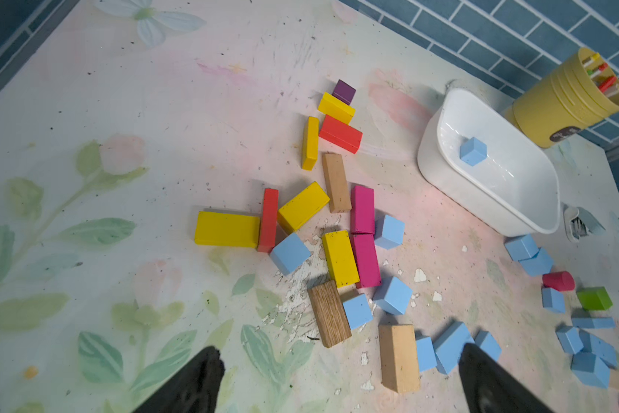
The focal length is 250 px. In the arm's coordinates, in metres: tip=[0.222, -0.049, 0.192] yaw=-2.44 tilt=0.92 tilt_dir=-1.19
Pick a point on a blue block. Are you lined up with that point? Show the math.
Blue block: at (392, 296)
Going straight down, the gripper lands at: (269, 327)
Offset right in the image ≈ 0.128 m
Offset up in the image ≈ 0.027 m
Image right, in the arm's axes = (cos(yaw), sin(yaw)) = (cos(-2.44), sin(-2.44)) = (-0.764, -0.645)
Image up, in the arm's axes = (-sin(yaw), cos(yaw)) = (0.645, -0.764)
Move = offset right × image right + offset up × image up = 0.128 × (-0.764, -0.645) + 0.027 × (0.645, -0.764) = (-0.080, -0.103) m
Goal = tip + move = (0.222, -0.049) + (-0.080, -0.103) = (0.142, -0.152) m
Distance to move = √((-0.080)² + (-0.103)²) = 0.130 m
Lined up (within 0.02 m)? 0.130 ≥ 0.02, so no
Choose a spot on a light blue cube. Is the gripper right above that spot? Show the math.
Light blue cube: at (390, 226)
Going straight down, the gripper lands at: (269, 327)
Offset right in the image ≈ 0.131 m
Offset up in the image ≈ 0.104 m
Image right, in the arm's axes = (cos(yaw), sin(yaw)) = (cos(-2.44), sin(-2.44)) = (-0.764, -0.645)
Image up, in the arm's axes = (-sin(yaw), cos(yaw)) = (0.645, -0.764)
Move = offset right × image right + offset up × image up = 0.131 × (-0.764, -0.645) + 0.104 × (0.645, -0.764) = (-0.033, -0.164) m
Goal = tip + move = (0.222, -0.049) + (-0.033, -0.164) = (0.189, -0.213) m
Distance to move = √((-0.033)² + (-0.164)²) = 0.167 m
Lined up (within 0.02 m)? 0.167 ≥ 0.02, so no
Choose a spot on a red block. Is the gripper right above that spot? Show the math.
Red block: at (269, 216)
Going straight down, the gripper lands at: (269, 327)
Offset right in the image ≈ -0.015 m
Offset up in the image ≈ 0.099 m
Image right, in the arm's axes = (cos(yaw), sin(yaw)) = (cos(-2.44), sin(-2.44)) = (-0.764, -0.645)
Image up, in the arm's axes = (-sin(yaw), cos(yaw)) = (0.645, -0.764)
Move = offset right × image right + offset up × image up = -0.015 × (-0.764, -0.645) + 0.099 × (0.645, -0.764) = (0.075, -0.066) m
Goal = tip + move = (0.222, -0.049) + (0.075, -0.066) = (0.297, -0.115) m
Distance to move = √(0.075² + (-0.066)²) = 0.100 m
Lined up (within 0.02 m)? 0.100 ≥ 0.02, so no
